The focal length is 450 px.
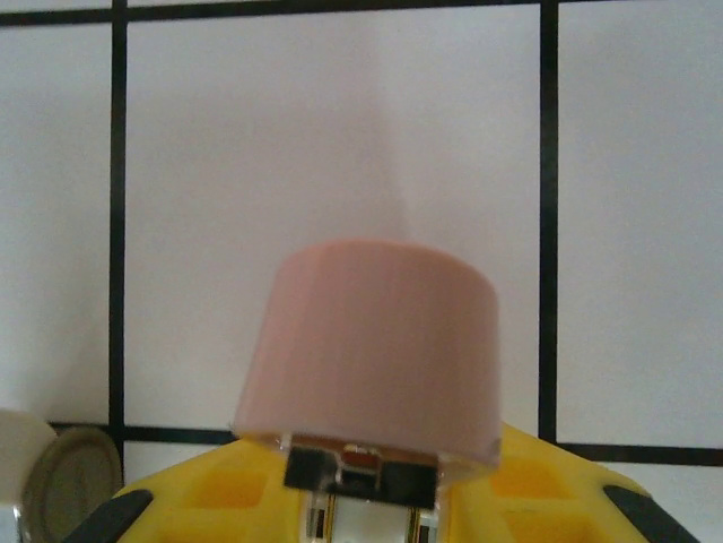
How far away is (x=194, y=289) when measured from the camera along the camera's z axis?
104 mm

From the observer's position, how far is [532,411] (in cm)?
9.8

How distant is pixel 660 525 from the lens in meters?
0.053

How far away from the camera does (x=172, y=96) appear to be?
10.5 centimetres

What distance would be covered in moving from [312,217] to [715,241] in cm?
8.7

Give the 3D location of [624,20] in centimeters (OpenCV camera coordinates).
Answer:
(5.7, -5.5, 9.6)

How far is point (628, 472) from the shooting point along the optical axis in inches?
3.77

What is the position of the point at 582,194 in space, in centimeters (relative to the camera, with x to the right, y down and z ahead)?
(4.8, -1.8, 9.7)

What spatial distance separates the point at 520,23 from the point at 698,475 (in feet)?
0.345

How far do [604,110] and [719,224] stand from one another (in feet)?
0.113

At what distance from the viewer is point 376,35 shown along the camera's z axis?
101 mm

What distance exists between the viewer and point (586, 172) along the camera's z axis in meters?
0.097

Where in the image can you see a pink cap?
[373,341]

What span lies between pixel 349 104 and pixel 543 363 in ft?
0.237

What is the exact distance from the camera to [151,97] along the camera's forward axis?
0.105m
